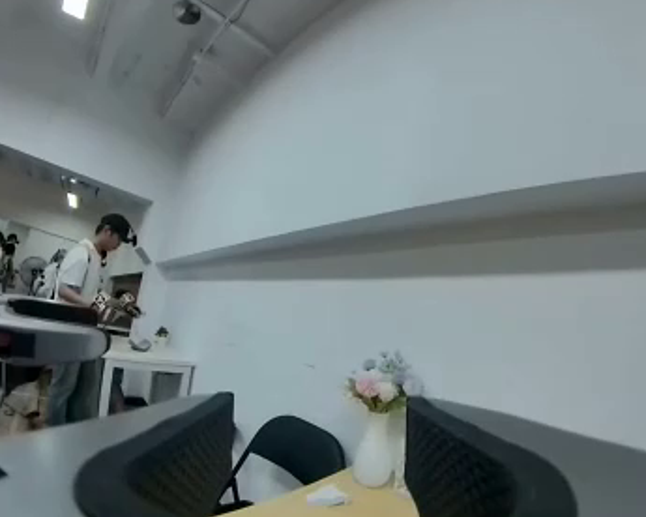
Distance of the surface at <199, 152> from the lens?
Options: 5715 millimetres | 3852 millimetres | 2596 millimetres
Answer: 2596 millimetres
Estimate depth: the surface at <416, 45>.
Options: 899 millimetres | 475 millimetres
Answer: 899 millimetres
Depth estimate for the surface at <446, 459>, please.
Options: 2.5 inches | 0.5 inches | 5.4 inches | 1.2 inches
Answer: 2.5 inches
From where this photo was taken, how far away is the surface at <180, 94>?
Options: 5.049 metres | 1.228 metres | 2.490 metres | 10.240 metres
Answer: 2.490 metres
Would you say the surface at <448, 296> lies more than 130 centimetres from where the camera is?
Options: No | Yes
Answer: No
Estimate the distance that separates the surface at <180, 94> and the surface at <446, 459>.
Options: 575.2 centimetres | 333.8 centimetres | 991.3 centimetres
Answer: 333.8 centimetres
